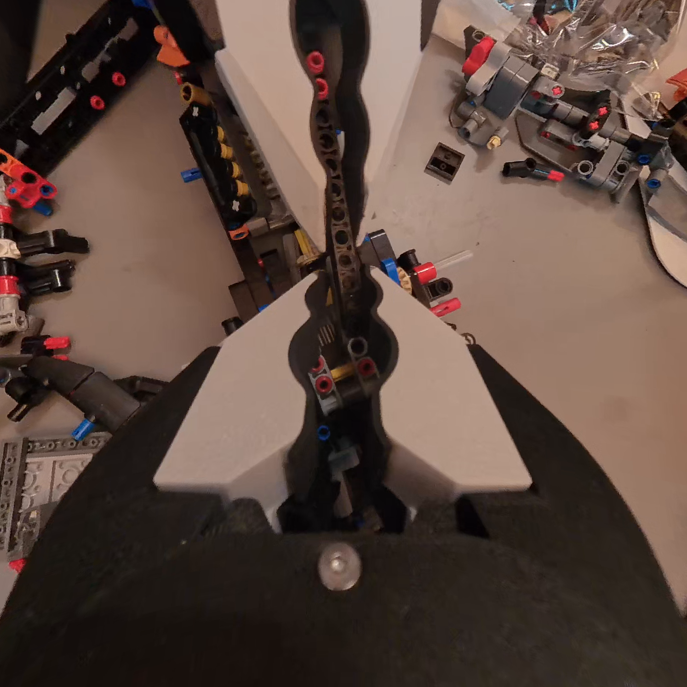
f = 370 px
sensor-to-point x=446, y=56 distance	201 millimetres
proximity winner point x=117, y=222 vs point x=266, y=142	point x=266, y=142
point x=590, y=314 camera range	188 millimetres
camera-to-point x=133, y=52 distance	173 millimetres
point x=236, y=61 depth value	91 millimetres
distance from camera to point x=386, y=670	45 millimetres
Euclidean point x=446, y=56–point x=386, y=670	264 millimetres
